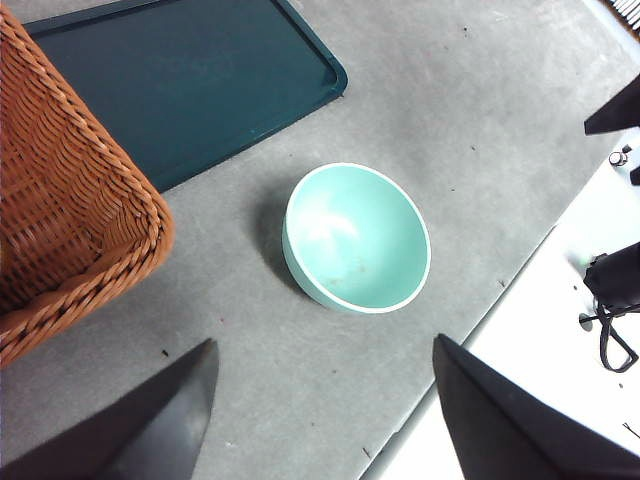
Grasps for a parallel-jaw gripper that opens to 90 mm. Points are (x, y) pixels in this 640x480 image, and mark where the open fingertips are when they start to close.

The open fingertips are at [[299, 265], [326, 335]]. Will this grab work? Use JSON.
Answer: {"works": false, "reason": "slips"}

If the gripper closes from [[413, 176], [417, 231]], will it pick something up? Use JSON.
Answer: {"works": false, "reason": "misses"}

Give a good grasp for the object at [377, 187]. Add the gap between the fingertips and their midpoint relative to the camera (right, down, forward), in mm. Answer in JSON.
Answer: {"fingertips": [[338, 215], [339, 158]], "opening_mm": 57, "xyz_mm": [10, -47, 389]}

